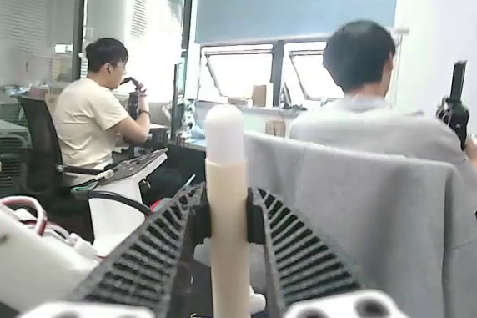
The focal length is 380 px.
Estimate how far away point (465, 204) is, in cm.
62.1
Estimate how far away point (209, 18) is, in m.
3.669
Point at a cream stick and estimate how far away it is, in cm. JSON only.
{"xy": [226, 184], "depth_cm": 12.5}
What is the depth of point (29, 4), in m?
2.969
